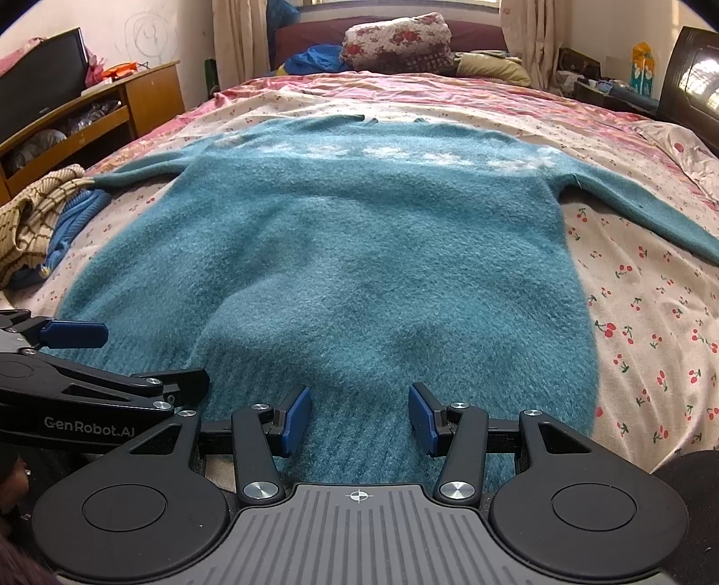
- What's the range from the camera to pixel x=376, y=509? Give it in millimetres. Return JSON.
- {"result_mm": 53}
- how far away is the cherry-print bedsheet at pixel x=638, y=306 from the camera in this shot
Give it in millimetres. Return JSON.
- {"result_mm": 216}
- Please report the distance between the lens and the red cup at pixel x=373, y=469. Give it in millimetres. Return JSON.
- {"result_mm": null}
